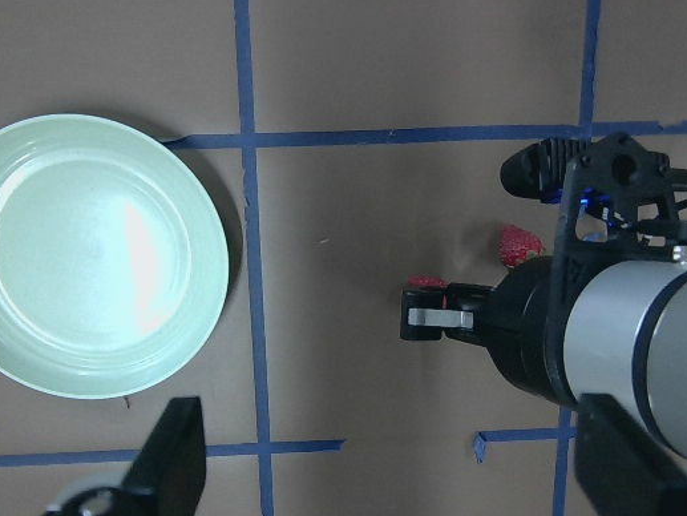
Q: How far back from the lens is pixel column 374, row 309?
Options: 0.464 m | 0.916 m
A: 0.464 m
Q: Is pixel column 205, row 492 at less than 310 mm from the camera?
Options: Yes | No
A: No
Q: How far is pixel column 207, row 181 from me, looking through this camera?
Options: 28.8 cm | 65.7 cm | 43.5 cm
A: 43.5 cm
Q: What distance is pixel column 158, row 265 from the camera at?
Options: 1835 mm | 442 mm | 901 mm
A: 442 mm
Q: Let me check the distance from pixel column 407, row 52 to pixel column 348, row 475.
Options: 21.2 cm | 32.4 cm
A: 32.4 cm
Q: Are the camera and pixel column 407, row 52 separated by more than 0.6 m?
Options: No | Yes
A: No
